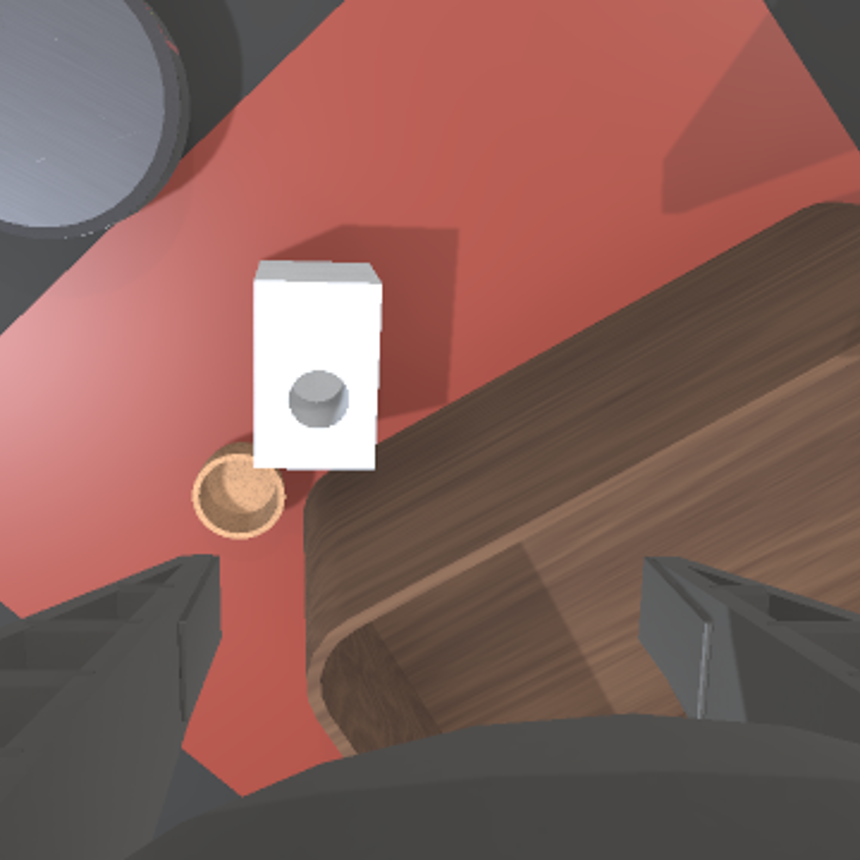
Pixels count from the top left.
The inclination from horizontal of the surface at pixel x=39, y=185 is 0°.
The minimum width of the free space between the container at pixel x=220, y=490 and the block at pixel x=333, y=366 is 0.7 centimetres.
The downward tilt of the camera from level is 70°.
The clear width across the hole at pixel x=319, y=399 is 2.0 centimetres.
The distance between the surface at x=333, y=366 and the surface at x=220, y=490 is 8.6 centimetres.
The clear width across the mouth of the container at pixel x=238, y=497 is 2.9 centimetres.
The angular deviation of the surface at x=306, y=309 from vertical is 90°.
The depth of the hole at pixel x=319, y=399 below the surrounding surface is 3.1 centimetres.
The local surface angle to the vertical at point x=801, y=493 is 90°.
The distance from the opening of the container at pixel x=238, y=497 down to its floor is 1.5 centimetres.
